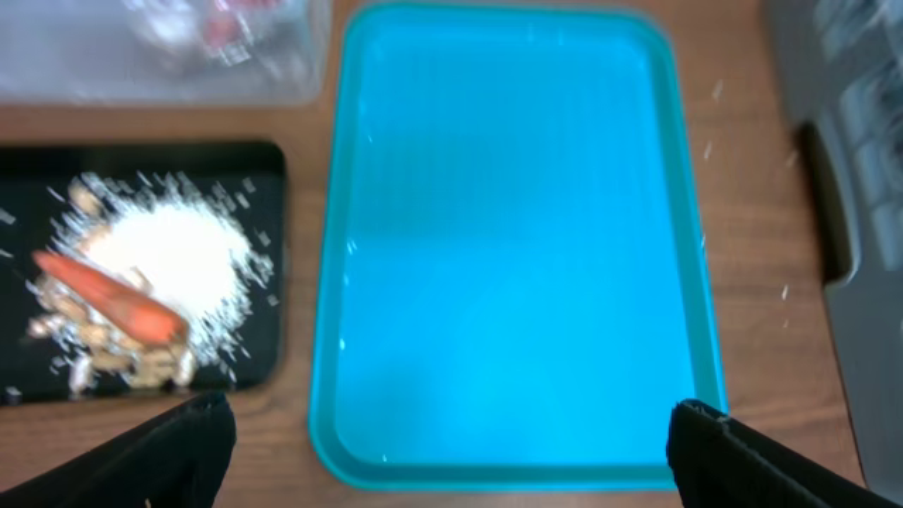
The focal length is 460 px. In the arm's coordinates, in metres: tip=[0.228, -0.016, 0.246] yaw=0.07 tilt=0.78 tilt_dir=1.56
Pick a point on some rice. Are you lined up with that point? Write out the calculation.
Rice: pixel (177, 247)
Going straight down, the gripper lands at: (424, 409)
Offset right in the picture ≈ -0.195 m
Offset up in the picture ≈ 0.117 m
Picture right, in the arm's axes = (cos(yaw), sin(yaw)) = (cos(0.07), sin(0.07)) = (0.998, 0.070)
Picture up, in the arm's axes = (-sin(yaw), cos(yaw)) = (-0.070, 0.998)
Move = offset right × picture right + offset up × picture up = -0.195 × (0.998, 0.070) + 0.117 × (-0.070, 0.998) = (-0.203, 0.103) m
Target = tip + move = (0.228, -0.016) + (-0.203, 0.103) = (0.025, 0.087) m
Distance to move = √((-0.203)² + 0.103²) = 0.228 m
Lined up (within 0.02 m)? 0.228 ≥ 0.02, so no
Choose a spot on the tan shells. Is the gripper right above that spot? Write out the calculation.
Tan shells: pixel (113, 360)
Going straight down, the gripper lands at: (424, 409)
Offset right in the picture ≈ -0.219 m
Offset up in the picture ≈ 0.030 m
Picture right, in the arm's axes = (cos(yaw), sin(yaw)) = (cos(0.07), sin(0.07)) = (0.998, 0.070)
Picture up, in the arm's axes = (-sin(yaw), cos(yaw)) = (-0.070, 0.998)
Move = offset right × picture right + offset up × picture up = -0.219 × (0.998, 0.070) + 0.030 × (-0.070, 0.998) = (-0.221, 0.015) m
Target = tip + move = (0.228, -0.016) + (-0.221, 0.015) = (0.007, -0.001) m
Distance to move = √((-0.221)² + 0.015²) = 0.222 m
Lined up (within 0.02 m)? 0.222 ≥ 0.02, so no
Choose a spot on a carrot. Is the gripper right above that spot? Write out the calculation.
Carrot: pixel (110, 294)
Going straight down, the gripper lands at: (424, 409)
Offset right in the picture ≈ -0.213 m
Offset up in the picture ≈ 0.071 m
Picture right, in the arm's axes = (cos(yaw), sin(yaw)) = (cos(0.07), sin(0.07)) = (0.998, 0.070)
Picture up, in the arm's axes = (-sin(yaw), cos(yaw)) = (-0.070, 0.998)
Move = offset right × picture right + offset up × picture up = -0.213 × (0.998, 0.070) + 0.071 × (-0.070, 0.998) = (-0.218, 0.056) m
Target = tip + move = (0.228, -0.016) + (-0.218, 0.056) = (0.010, 0.040) m
Distance to move = √((-0.218)² + 0.056²) = 0.225 m
Lined up (within 0.02 m)? 0.225 ≥ 0.02, so no
